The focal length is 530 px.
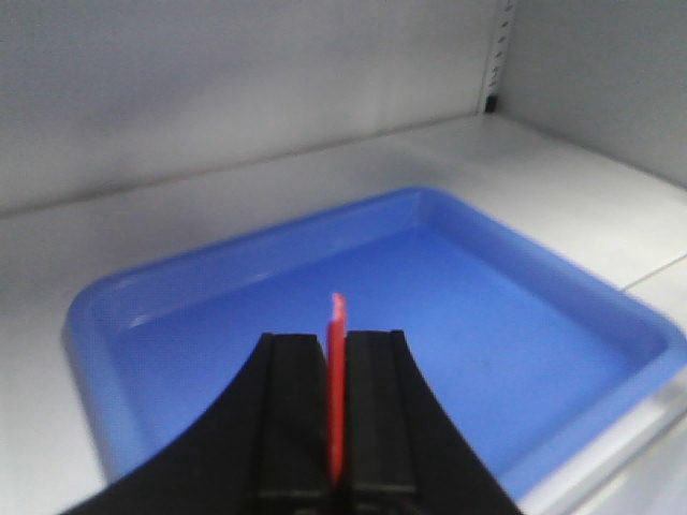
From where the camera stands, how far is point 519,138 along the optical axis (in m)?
0.686

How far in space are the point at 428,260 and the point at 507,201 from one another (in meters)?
0.153

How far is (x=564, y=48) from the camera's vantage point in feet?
2.171

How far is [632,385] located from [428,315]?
0.130 m

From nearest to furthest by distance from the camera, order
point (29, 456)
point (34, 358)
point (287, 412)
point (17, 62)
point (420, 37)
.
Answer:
point (287, 412), point (29, 456), point (34, 358), point (17, 62), point (420, 37)

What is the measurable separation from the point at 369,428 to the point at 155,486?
1.31 inches

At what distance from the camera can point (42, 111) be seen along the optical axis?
46.1 centimetres

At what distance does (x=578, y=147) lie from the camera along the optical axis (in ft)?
2.197

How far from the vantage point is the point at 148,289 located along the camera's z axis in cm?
35.9

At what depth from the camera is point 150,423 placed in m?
0.289

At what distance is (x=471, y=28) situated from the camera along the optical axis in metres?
0.689

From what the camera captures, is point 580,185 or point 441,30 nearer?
point 580,185

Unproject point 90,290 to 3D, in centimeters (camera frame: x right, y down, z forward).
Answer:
(-15.2, 3.5, 34.1)

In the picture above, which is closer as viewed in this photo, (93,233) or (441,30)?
(93,233)

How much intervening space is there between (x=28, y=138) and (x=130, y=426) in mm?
318

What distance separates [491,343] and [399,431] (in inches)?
11.46

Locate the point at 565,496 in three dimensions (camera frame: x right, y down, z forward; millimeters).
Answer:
(124, 138, 282)

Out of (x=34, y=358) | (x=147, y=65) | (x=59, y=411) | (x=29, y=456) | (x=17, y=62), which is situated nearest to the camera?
(x=29, y=456)

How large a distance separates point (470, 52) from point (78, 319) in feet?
1.942

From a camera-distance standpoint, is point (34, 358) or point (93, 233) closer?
point (34, 358)

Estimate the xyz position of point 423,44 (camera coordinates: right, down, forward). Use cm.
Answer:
(11.6, -23.6, 65.9)

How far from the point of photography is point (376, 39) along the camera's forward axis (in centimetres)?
61.5

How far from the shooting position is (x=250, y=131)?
58.3cm
